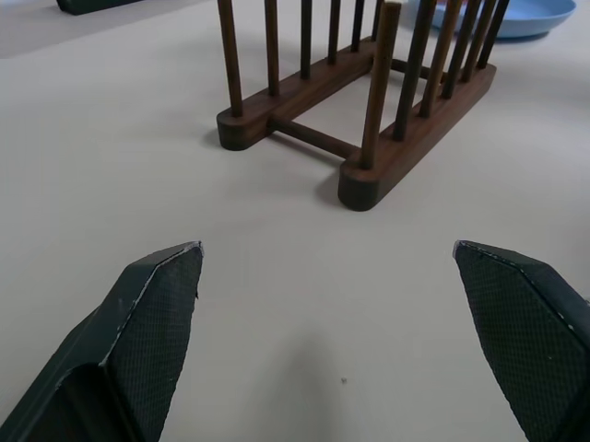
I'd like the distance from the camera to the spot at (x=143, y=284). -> 2.7 in
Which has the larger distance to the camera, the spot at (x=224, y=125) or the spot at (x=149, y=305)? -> The spot at (x=224, y=125)
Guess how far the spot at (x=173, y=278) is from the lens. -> 3.2 in
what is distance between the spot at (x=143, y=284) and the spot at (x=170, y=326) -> 0.6 in
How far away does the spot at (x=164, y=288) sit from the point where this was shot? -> 3.0 in
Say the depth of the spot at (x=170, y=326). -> 3.1 in
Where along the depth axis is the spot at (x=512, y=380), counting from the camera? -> 3.0 in
